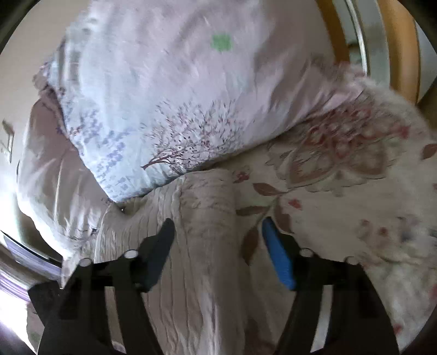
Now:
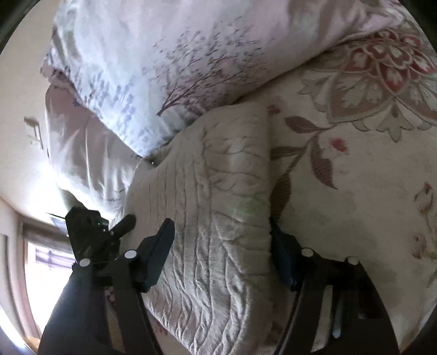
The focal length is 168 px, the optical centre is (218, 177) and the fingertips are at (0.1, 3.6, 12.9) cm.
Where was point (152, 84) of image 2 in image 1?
[146, 139]
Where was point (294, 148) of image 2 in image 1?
[261, 207]
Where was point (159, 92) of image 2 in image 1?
[150, 149]
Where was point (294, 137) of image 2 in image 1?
[261, 198]
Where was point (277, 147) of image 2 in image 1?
[246, 206]
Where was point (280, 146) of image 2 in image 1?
[249, 206]
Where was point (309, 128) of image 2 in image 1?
[272, 192]
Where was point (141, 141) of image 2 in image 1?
[119, 187]
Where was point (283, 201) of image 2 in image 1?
[253, 246]
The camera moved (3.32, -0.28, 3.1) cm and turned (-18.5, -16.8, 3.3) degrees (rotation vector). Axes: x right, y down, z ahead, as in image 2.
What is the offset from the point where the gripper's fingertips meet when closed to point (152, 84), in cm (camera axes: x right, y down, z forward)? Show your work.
In image 1: (146, 139)
Lens distortion: too large to triangulate
Depth by eye ≈ 14.9 cm
Right of the camera ≈ -7.0 cm
Down from the camera ≈ -9.9 cm
Offset = (right, down, depth) − fingertips = (-7.0, -9.9, 14.9) − (0.1, 3.6, 12.9) = (-7.1, -13.5, 2.0) cm
Between the fingers? no
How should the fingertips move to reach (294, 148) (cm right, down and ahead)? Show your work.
In image 1: (261, 207)
Lens distortion: too large to triangulate
Depth by eye ≈ 11.9 cm
Right of the camera ≈ 5.9 cm
Down from the camera ≈ -2.2 cm
Offset = (right, down, depth) − fingertips = (5.9, -2.2, 11.9) − (0.1, 3.6, 12.9) = (5.8, -5.8, -1.0) cm
Between the fingers? no
